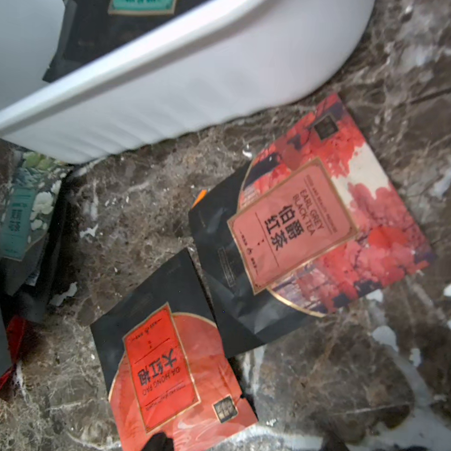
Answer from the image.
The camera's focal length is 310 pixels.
1. If the green tea bag at (30, 204) were shoved to the right across the picture, would it head toward the middle or the edge?
the middle
2. As a diptych made by cutting this image in two, which panel shows the part of the green tea bag at (30, 204), right or left?
left
